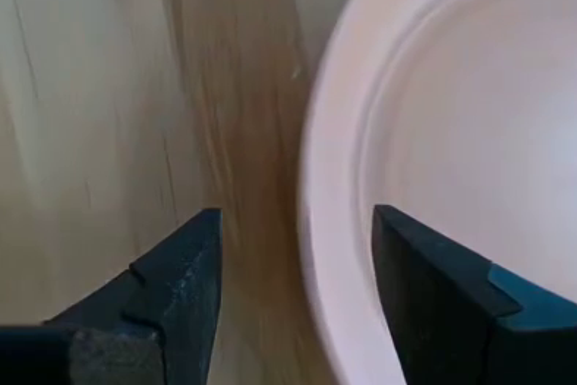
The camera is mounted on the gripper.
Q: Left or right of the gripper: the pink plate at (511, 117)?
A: It's right for the pink plate at (511, 117).
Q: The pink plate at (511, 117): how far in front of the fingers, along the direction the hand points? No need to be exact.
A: Approximately 53 mm.
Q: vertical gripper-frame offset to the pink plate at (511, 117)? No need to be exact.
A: Moving 9 mm up aligns it.
